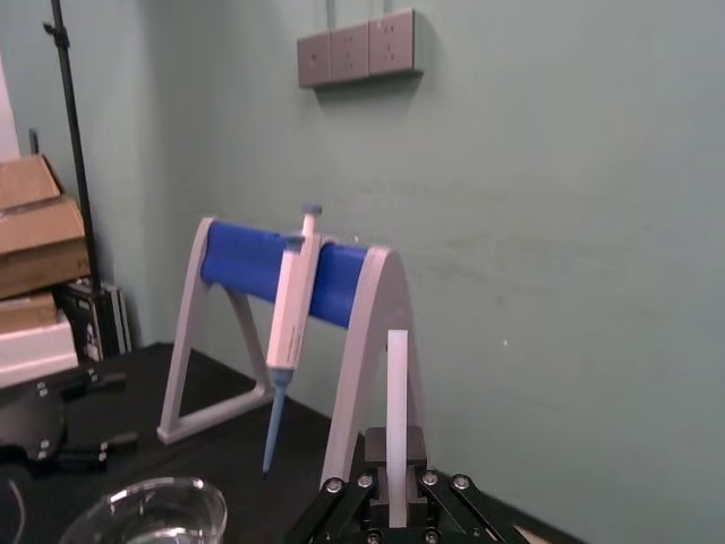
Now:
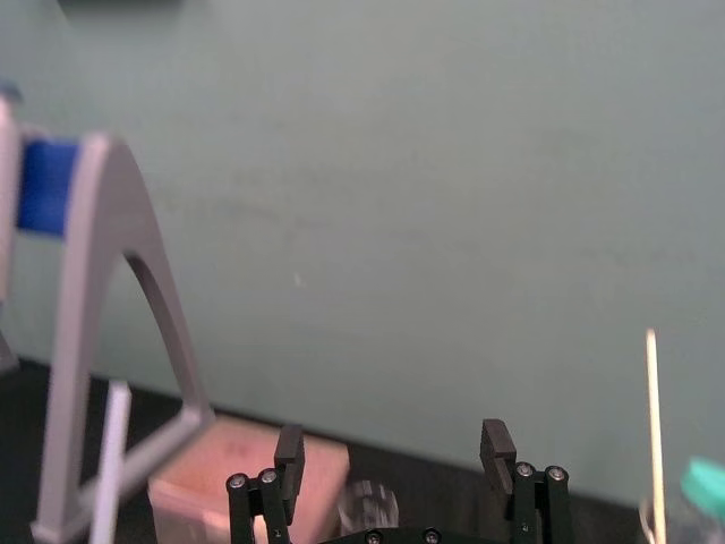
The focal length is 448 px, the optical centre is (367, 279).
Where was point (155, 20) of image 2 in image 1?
[389, 105]
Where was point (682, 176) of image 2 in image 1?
out of view
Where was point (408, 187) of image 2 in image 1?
[637, 259]
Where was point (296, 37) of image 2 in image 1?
[519, 112]
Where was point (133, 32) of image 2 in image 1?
[369, 116]
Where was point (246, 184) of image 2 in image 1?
[460, 247]
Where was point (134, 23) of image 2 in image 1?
[371, 108]
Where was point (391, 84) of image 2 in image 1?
[622, 153]
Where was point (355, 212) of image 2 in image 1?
[572, 280]
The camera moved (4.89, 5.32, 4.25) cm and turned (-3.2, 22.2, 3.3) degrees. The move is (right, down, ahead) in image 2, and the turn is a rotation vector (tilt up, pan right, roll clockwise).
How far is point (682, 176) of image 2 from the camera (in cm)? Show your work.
In image 1: out of view, so can't triangulate
Depth by eye ≈ 53.0 cm
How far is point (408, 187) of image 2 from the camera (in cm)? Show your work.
In image 1: (637, 259)
Lens distortion: small
Without the rotation = (637, 259) rotated by (3.2, -22.2, -3.3) degrees = (436, 229)
Shift in y = 229 - 187 = 42 px
Pixels from centre = 229 - 279 = -50 px
Depth = (focal length × move down - pixels from centre × move ahead) / shift = (448 × 5.32 - (-50) × 4.25) / 42 = (2383.36 - (-212.5)) / 42 = 2595.86 / 42 = 61.8 cm
